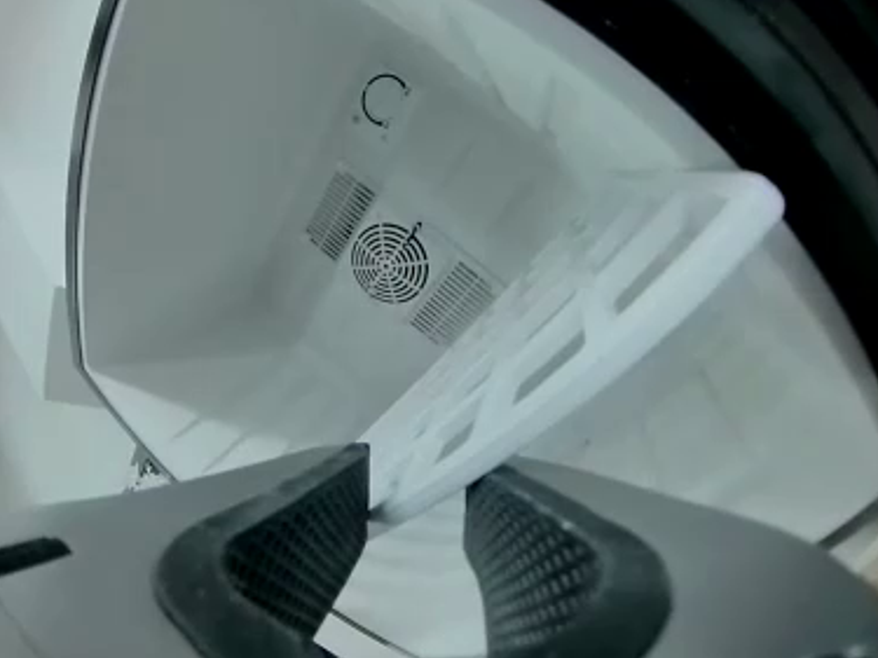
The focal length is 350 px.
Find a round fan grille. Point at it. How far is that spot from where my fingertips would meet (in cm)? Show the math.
Where the fingertips would meet: pixel (386, 451), depth ≈ 10.7 cm
Round fan grille: pixel (389, 261), depth ≈ 33.4 cm
Forward = object depth − fingertip depth = 33.4 − 10.7 = 22.7 cm
Right of the fingertips ≈ -1.1 cm
Down from the fingertips ≈ -7.6 cm
Straight-line distance = √(forward² + right² + down²) = √(22.7² + (-1.1)² + (-7.6)²) = 24.0 cm
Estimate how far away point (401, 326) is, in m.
0.356
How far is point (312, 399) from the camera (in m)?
0.370
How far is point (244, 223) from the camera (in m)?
0.313
